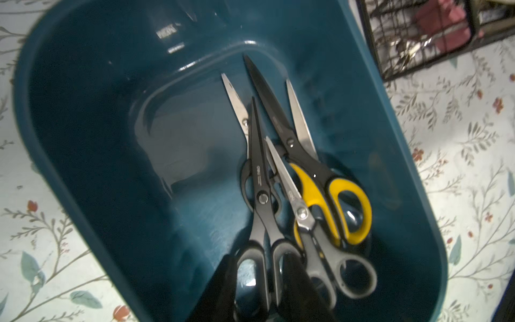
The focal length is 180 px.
pre-approach TCP alignment for the dark teal storage box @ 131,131 = left 3.6 inches / up 1.8 inches
L/R of the yellow-and-black plastic-handled scissors @ 324,185 w.r.t. gripper = right
forward distance from the fingertips along the gripper's pointing direction to the dark teal storage box = 2.5 inches
remaining stroke from the fingertips to the yellow-and-black plastic-handled scissors @ 324,185 = 2.0 inches
